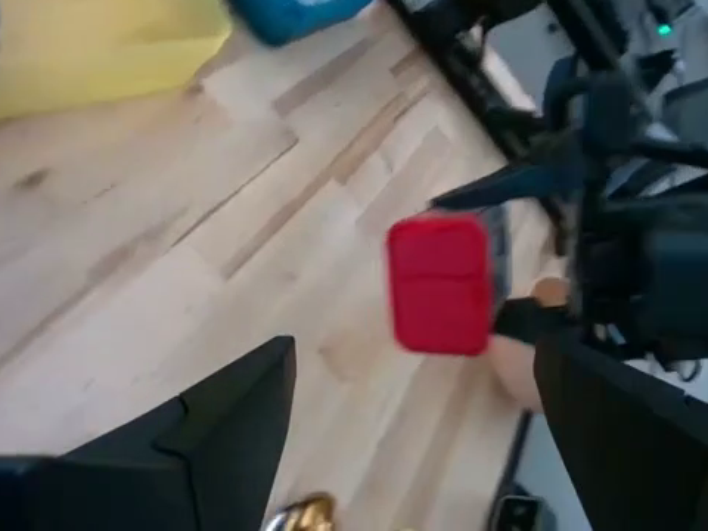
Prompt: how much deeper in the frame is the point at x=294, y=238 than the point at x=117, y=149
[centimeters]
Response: 6.5 centimetres

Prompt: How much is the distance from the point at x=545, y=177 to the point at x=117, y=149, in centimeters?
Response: 28.3 centimetres

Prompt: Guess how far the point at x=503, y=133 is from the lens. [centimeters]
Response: 64.6 centimetres

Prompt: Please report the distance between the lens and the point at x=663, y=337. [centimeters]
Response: 20.6 centimetres

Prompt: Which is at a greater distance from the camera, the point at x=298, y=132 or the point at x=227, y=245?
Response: the point at x=298, y=132

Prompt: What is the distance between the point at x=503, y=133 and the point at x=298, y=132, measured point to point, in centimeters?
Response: 33.1 centimetres

